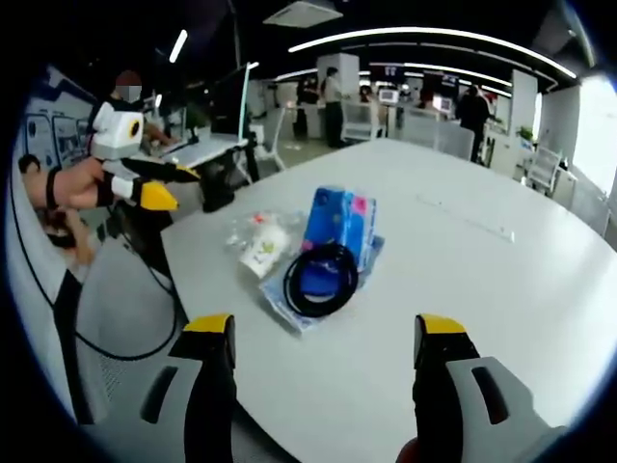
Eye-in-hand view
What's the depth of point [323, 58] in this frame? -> 322.5 cm.
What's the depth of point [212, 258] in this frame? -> 36.8 cm.
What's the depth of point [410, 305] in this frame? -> 26.3 cm.
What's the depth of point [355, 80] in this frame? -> 318.6 cm.
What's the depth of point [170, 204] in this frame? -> 18.1 cm.
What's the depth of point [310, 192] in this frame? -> 56.1 cm.
